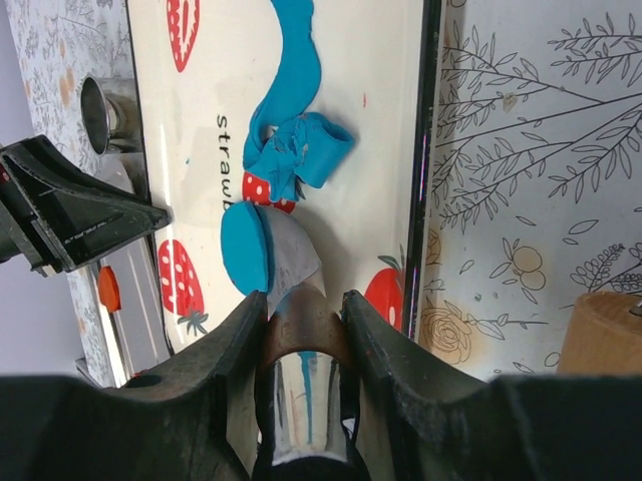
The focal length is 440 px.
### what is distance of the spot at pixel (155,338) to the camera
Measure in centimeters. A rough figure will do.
The distance from the camera to the spot at pixel (155,338) is 47 centimeters.

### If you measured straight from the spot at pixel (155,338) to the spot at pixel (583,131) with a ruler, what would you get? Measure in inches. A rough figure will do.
Between the spot at pixel (155,338) and the spot at pixel (583,131), the distance is 18 inches.

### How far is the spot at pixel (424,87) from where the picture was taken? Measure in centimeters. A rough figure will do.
The z-distance from the camera to the spot at pixel (424,87) is 16 centimeters.

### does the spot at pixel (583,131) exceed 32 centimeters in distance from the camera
no

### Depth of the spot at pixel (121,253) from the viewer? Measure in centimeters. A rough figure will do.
The estimated depth of the spot at pixel (121,253) from the camera is 50 centimeters.

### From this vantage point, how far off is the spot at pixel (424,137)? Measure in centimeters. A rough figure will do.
The spot at pixel (424,137) sits 16 centimeters from the camera.

